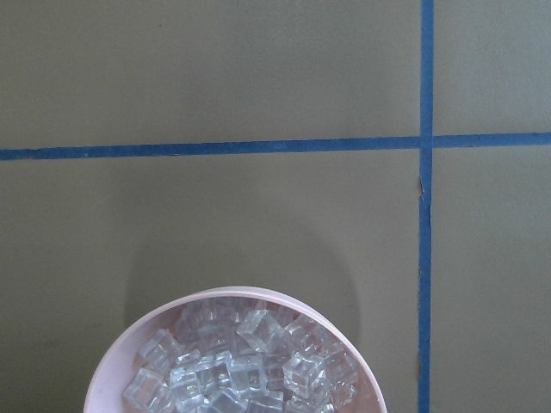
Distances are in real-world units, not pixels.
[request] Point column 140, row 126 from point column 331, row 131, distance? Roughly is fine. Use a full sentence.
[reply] Point column 331, row 131 lies at a distance from point column 140, row 126 of about 0.16 m.
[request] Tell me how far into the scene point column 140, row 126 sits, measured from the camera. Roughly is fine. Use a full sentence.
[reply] The picture puts point column 140, row 126 at a depth of 0.34 m.
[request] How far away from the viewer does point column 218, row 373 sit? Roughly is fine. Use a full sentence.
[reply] The z-distance from the camera to point column 218, row 373 is 0.29 m.
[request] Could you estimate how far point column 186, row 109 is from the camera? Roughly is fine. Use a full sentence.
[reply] The distance from the camera to point column 186, row 109 comes out to 0.34 m.
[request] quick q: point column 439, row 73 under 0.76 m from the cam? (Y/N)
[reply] Y
